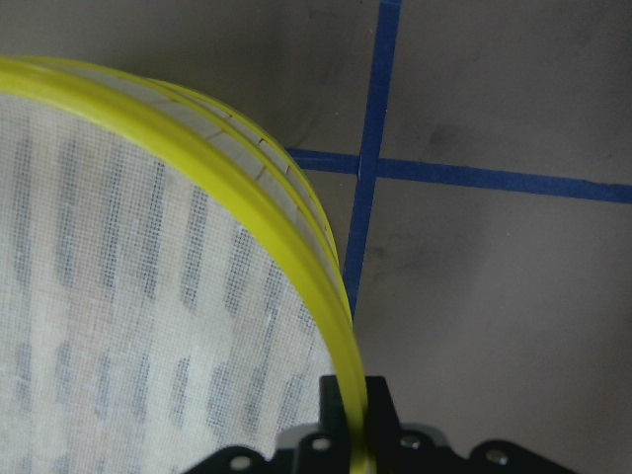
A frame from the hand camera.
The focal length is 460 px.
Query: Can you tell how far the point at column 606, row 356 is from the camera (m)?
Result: 0.275 m
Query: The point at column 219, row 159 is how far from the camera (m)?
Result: 0.112 m
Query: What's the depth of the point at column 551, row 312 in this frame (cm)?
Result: 26.5 cm
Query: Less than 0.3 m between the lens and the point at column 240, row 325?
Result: yes
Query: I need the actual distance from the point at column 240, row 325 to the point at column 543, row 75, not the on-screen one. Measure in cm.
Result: 18.6 cm
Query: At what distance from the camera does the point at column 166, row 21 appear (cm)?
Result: 21.5 cm
